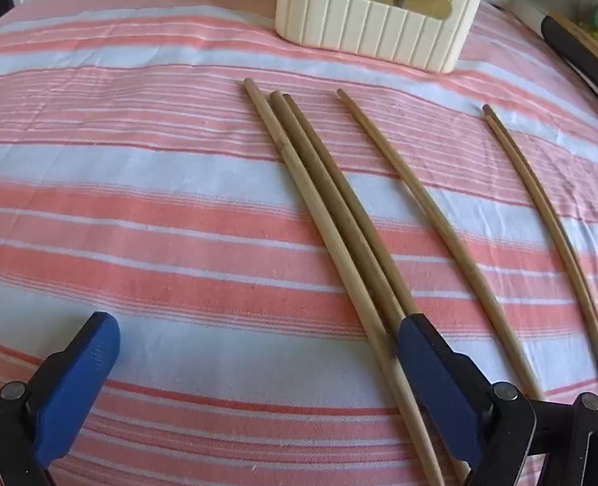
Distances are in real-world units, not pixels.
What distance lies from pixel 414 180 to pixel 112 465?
0.564 feet

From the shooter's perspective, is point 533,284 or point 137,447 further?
point 533,284

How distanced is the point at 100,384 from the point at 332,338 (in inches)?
3.08

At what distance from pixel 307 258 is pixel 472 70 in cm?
26.8

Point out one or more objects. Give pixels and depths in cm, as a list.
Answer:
- single brown wooden chopstick (431,209): 15.7 cm
- pink-and-white striped tabletop (61,184): 13.3 cm

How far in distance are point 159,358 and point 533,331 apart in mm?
159

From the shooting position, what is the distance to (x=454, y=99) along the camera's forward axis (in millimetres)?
231

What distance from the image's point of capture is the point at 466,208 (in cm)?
16.9

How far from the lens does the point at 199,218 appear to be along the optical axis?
0.137 metres

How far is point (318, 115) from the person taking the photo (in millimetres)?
186

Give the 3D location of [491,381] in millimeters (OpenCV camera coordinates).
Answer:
(79, 56, 118)

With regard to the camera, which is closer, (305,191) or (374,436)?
(374,436)

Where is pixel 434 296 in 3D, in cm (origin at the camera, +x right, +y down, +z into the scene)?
(5.6, 2.2, 13.6)

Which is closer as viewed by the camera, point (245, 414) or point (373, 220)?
point (245, 414)

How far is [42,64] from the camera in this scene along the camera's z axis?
7.17 inches

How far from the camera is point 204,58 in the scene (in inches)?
8.02

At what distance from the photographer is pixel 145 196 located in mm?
138

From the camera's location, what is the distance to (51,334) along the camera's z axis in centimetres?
9.9
